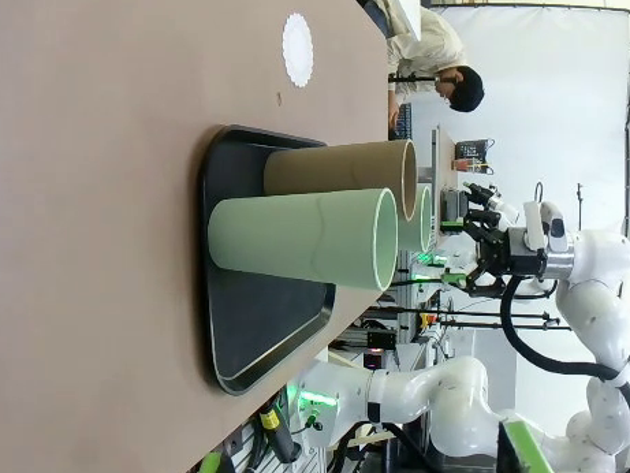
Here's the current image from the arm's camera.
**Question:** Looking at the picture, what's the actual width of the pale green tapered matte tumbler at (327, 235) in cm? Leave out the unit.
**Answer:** 6.8

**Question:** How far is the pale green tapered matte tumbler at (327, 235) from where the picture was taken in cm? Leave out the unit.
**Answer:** 37.1

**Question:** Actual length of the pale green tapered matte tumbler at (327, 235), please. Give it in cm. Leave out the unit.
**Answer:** 16.4

